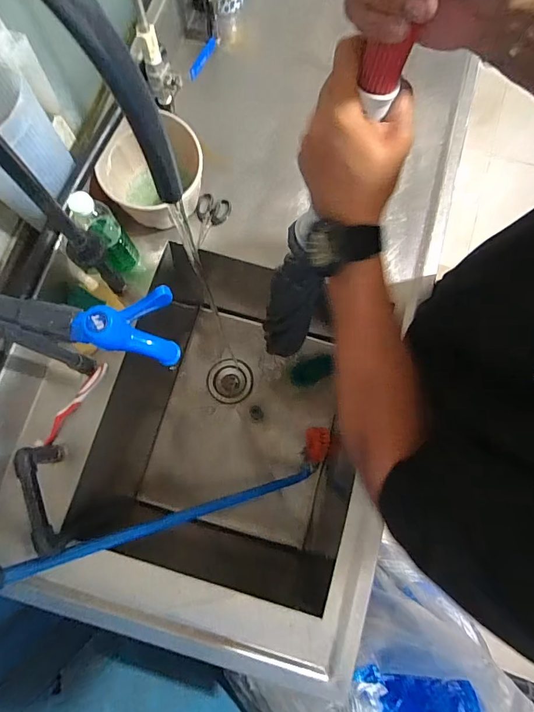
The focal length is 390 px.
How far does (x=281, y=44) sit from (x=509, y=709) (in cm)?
121.5

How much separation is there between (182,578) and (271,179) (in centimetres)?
69.7

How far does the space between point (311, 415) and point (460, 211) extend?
1310 millimetres

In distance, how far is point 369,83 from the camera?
284mm

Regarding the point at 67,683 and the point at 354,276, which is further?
the point at 67,683

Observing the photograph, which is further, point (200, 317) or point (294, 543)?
point (200, 317)

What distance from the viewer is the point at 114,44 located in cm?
19.6

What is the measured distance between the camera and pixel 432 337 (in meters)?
0.55

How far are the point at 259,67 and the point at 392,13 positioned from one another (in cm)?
68.6

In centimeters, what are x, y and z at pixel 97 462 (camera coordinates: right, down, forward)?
(-38.5, 24.1, 88.4)

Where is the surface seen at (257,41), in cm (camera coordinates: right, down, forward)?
(-1.9, -65.1, 80.6)

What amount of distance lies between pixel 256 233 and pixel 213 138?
0.22 meters

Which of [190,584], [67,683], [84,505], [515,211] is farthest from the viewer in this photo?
[515,211]

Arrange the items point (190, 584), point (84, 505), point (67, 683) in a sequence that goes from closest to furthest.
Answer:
1. point (190, 584)
2. point (67, 683)
3. point (84, 505)

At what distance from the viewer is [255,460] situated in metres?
1.03

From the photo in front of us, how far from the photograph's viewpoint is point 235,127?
756 millimetres

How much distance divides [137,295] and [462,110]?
69.4cm

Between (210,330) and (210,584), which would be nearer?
(210,584)

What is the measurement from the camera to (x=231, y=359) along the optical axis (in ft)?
3.38

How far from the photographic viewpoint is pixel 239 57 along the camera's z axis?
0.79 metres

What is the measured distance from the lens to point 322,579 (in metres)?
0.74

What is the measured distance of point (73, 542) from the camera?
579 millimetres

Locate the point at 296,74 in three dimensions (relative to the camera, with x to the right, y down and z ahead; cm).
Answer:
(6.0, -56.9, 79.0)
